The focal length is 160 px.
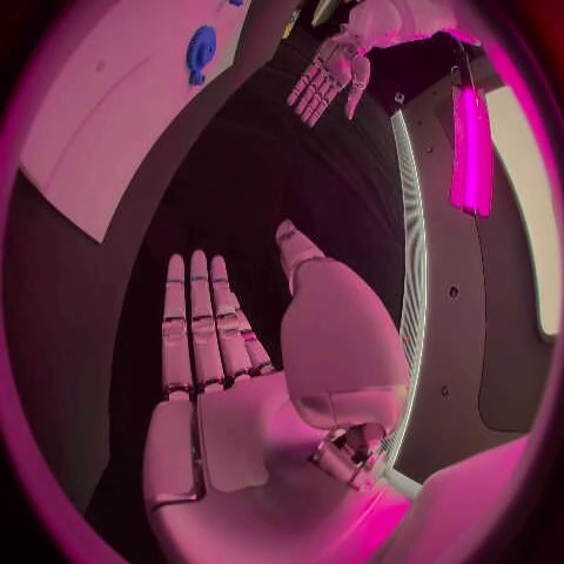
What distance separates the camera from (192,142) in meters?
0.271
